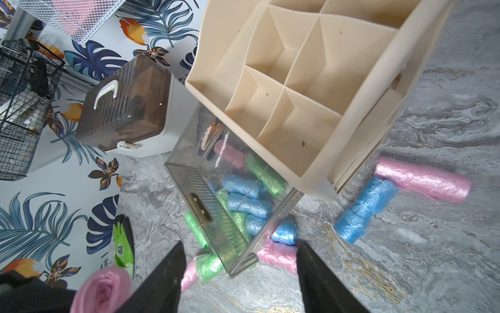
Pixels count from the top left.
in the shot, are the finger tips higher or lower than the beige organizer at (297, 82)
lower

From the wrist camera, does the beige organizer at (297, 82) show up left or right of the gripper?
right

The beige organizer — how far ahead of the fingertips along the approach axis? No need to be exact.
roughly 10 cm

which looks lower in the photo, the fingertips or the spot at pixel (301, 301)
the spot at pixel (301, 301)

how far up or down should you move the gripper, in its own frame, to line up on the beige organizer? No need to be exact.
up by 7 cm

